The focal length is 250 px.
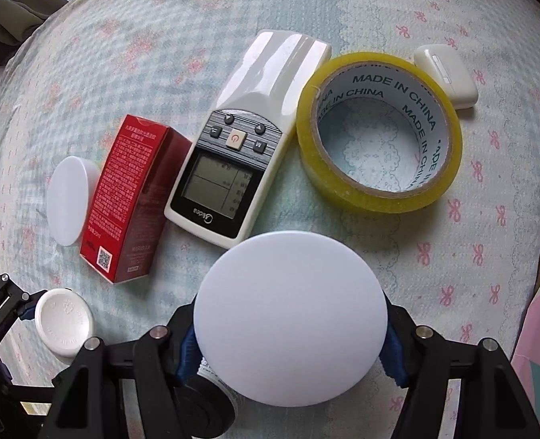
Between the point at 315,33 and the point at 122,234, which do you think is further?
the point at 315,33

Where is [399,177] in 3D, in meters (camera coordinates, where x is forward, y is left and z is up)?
(0.142, -0.084, 0.028)

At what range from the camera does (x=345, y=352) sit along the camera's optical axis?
0.233ft

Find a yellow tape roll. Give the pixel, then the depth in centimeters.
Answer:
(378, 134), 14.5 centimeters

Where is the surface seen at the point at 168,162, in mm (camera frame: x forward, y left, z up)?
(141, 63, 35)

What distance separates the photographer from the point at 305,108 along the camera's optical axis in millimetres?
116

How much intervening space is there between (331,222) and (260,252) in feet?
0.27

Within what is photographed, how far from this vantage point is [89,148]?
180 mm

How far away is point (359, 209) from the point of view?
120 mm

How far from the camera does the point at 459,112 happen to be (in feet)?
0.43

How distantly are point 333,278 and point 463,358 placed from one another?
0.192 feet

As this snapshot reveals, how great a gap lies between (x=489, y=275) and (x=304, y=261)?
161mm

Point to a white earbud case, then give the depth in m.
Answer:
[447,74], 0.119 m

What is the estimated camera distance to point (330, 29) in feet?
0.49

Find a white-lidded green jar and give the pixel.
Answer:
[291, 323]

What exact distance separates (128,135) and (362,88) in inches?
5.93

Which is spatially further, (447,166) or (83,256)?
(83,256)

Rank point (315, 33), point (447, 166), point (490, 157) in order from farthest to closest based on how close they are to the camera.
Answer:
point (315, 33) → point (490, 157) → point (447, 166)

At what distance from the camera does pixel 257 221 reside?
0.16 metres

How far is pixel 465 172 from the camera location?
13.1 centimetres
